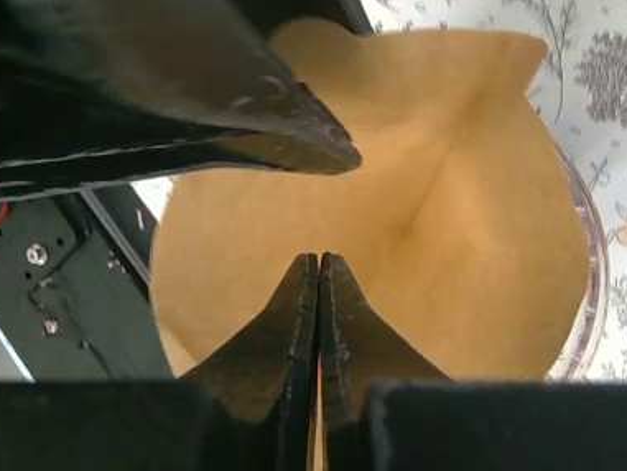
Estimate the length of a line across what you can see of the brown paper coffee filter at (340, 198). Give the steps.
Actual size ≈ 9.1 cm
Edges: (171, 196), (571, 201)
Size in the image = √((571 − 171)² + (201 − 196)²) = 400 px
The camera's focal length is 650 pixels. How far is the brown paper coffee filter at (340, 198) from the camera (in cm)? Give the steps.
Depth = focal length × actual size ÷ size in the image = 650 × 9.1 ÷ 400 = 14.8 cm
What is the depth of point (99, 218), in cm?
46.2
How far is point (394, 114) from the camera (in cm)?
15.3
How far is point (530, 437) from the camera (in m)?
0.032
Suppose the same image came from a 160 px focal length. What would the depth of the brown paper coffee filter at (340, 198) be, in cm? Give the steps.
Depth = focal length × actual size ÷ size in the image = 160 × 9.1 ÷ 400 = 3.6 cm
